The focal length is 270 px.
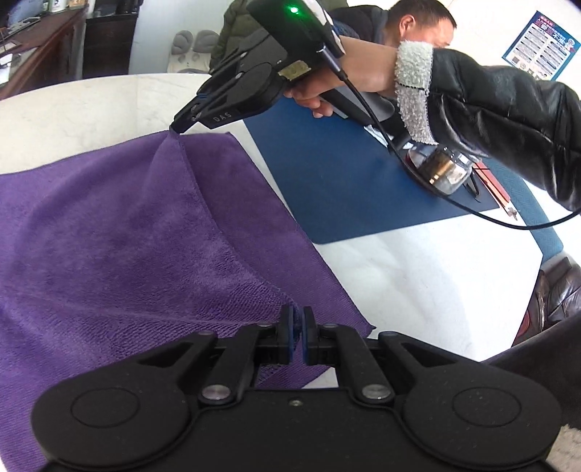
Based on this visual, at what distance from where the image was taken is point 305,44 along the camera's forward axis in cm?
17.2

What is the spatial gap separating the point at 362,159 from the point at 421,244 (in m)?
0.18

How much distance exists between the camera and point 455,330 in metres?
0.32

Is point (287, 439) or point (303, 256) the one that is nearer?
point (287, 439)

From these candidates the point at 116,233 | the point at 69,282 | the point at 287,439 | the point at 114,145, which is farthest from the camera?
the point at 114,145

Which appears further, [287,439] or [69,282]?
[69,282]

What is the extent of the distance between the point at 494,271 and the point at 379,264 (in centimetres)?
34.7

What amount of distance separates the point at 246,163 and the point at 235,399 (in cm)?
30.1

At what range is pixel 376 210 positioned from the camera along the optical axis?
0.38 m

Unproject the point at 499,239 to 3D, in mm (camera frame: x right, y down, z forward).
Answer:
(544, -29, 577)

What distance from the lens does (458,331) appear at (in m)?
0.32

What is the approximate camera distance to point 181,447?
0.04 meters

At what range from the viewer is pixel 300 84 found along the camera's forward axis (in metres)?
0.22

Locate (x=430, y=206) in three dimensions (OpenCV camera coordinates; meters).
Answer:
(0.256, -0.083, 0.468)

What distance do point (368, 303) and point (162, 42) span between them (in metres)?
1.97

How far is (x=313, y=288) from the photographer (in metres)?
0.26

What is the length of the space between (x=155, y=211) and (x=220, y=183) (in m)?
0.08

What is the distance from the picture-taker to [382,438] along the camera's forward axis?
0.146 ft

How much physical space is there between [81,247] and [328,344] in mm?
220

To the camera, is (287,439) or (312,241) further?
(312,241)

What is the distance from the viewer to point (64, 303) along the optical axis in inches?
6.02

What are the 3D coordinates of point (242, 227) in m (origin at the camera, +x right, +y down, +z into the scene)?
(-0.053, -0.022, 0.264)

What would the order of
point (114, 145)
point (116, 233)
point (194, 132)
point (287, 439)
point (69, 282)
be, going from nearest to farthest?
point (287, 439)
point (69, 282)
point (116, 233)
point (114, 145)
point (194, 132)
